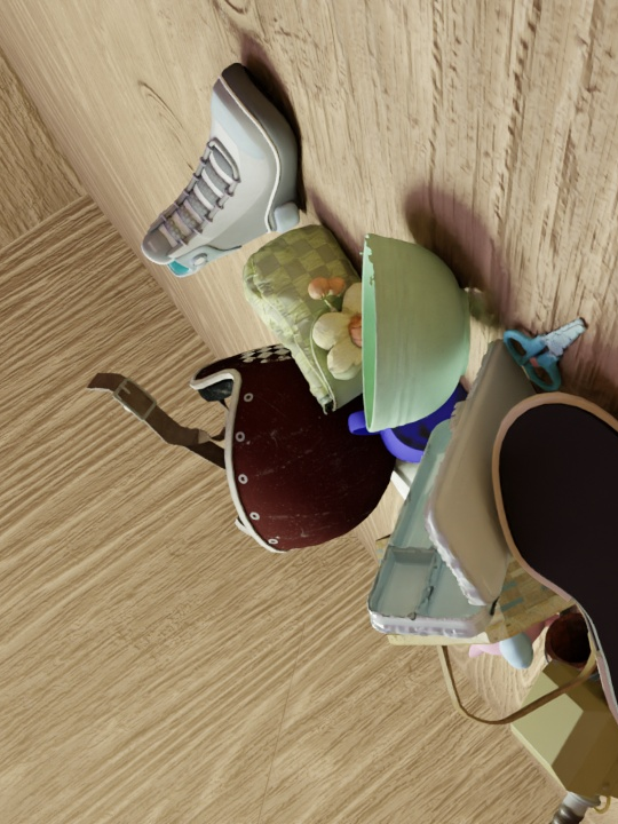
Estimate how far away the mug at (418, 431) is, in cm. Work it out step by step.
Edge pixels: (348, 427), (467, 395)
Physical size across the view ≈ 11.9 cm
Apparent size = √((467 - 348)² + (427 - 395)²) = 123 px
Focal length ≈ 1050 px
Depth = focal length × physical size / apparent size = 1050 × 11.9 / 123 = 101.6 cm
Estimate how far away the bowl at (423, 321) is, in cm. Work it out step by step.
Edge pixels: (393, 238), (393, 428)
Physical size across the view ≈ 14.4 cm
Apparent size = 428 - 238 = 190 px
Depth = focal length × physical size / apparent size = 1050 × 14.4 / 190 = 79.6 cm
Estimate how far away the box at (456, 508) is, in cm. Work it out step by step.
Edge pixels: (502, 341), (394, 635)
Physical size across the view ≈ 22.6 cm
Apparent size = √((502 - 394)² + (635 - 341)²) = 313 px
Depth = focal length × physical size / apparent size = 1050 × 22.6 / 313 = 75.8 cm
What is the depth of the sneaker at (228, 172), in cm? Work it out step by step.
Edge pixels: (245, 66), (153, 263)
Physical size across the view ≈ 20.2 cm
Apparent size = √((245 - 153)² + (263 - 66)²) = 217 px
Depth = focal length × physical size / apparent size = 1050 × 20.2 / 217 = 97.7 cm
